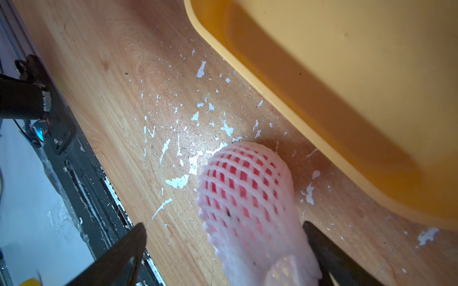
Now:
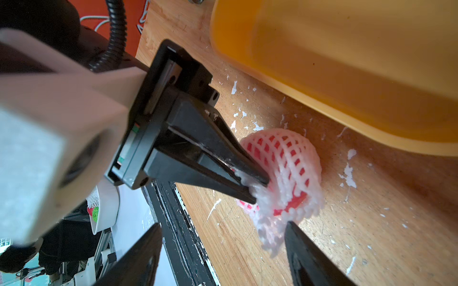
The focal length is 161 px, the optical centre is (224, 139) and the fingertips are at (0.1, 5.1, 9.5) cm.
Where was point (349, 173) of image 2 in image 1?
[310, 191]
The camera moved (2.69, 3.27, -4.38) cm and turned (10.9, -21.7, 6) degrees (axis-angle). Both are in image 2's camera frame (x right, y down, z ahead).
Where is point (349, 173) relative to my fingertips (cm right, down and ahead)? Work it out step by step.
Same point in image 1: (310, 191)
Lens distortion: small
Corrected for the turn = (310, 191) rotated by (-10.9, 21.7, -6) degrees = (443, 239)
Parallax in x = 443 - 349 = 94 px
Pixels from centre = 443 - 224 = 219 px
Depth = (focal length · move right - pixels from centre · move ahead) / parallax = (161 · 2.69 - 219 · (-4.38)) / 94 = (433.09 - (-959.22)) / 94 = 1392.31 / 94 = 14.8 cm
Right of the camera ≈ 11.6 cm
Down from the camera ≈ 2.9 cm
Offset = (right, down, depth) - fingertips = (11.6, 2.9, 14.8) - (0.1, 5.1, 9.5) = (11.5, -2.2, 5.3) cm
Between the fingers? no
